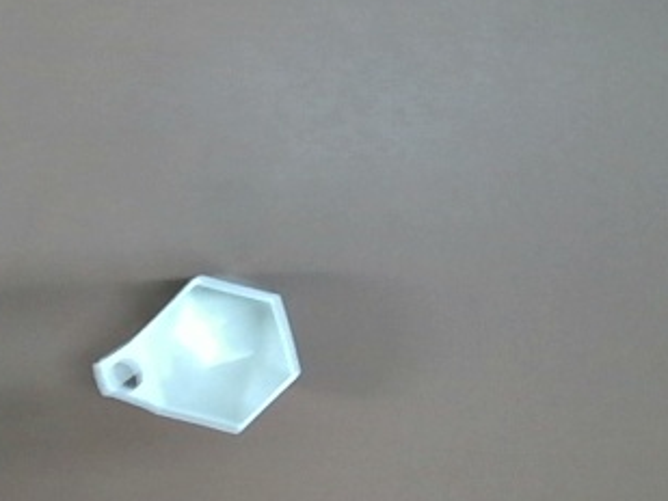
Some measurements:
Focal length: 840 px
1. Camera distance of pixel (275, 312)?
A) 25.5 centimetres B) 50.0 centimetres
B) 50.0 centimetres
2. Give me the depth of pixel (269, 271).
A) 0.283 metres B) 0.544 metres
B) 0.544 metres
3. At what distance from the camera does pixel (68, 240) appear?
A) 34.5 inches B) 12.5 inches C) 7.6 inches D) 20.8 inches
D) 20.8 inches
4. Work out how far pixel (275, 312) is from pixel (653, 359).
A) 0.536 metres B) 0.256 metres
B) 0.256 metres
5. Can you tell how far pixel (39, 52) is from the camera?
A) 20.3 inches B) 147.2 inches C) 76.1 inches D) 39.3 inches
A) 20.3 inches
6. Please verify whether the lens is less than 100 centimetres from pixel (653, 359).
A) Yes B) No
A) Yes
